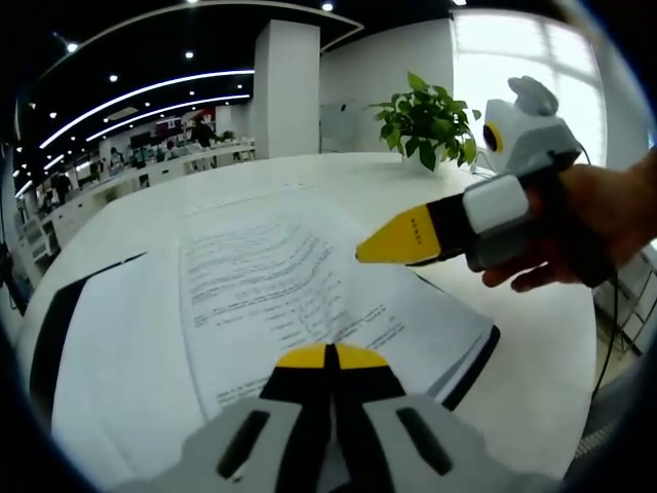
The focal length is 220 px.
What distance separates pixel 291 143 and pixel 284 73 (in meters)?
0.99

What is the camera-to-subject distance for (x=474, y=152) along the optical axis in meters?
0.62

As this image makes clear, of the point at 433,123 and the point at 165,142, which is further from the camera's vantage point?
the point at 165,142

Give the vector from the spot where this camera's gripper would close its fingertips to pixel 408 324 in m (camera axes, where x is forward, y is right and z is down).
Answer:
(0.016, 0.048, -0.006)

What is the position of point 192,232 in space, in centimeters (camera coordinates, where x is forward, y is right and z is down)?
(27.3, -20.5, -2.0)

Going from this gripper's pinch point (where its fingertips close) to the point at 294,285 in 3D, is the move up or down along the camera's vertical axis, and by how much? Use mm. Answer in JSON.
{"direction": "up", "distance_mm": 28}

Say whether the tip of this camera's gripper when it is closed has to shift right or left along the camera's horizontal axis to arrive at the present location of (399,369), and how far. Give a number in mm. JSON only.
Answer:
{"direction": "right", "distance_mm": 35}

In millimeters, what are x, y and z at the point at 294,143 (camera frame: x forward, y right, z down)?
(2615, -488, -1368)

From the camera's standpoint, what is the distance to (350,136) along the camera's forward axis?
9.712ft

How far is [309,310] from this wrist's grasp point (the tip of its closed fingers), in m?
0.04

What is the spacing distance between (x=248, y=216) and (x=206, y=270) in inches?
6.11

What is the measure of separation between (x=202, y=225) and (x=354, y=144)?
3127 mm

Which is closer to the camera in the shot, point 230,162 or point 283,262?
point 283,262

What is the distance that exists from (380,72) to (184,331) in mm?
3347

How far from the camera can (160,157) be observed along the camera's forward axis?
3064mm

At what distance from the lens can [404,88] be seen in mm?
2059

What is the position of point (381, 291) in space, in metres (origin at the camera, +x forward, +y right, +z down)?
(0.162, 0.039, 0.035)

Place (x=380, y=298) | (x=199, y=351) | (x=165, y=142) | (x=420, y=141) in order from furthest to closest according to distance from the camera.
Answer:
1. (x=165, y=142)
2. (x=420, y=141)
3. (x=380, y=298)
4. (x=199, y=351)

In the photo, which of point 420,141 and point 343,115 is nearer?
point 420,141

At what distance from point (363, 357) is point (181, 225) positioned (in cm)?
34.7

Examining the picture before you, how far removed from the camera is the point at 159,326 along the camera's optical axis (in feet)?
0.39

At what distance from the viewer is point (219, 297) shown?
15.3 cm

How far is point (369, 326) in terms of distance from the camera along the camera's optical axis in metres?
0.13

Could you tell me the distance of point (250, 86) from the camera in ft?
15.81

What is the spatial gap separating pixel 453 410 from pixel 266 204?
37.3cm

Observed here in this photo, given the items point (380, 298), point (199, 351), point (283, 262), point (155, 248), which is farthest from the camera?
point (155, 248)

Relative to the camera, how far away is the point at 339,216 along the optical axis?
30.7 centimetres
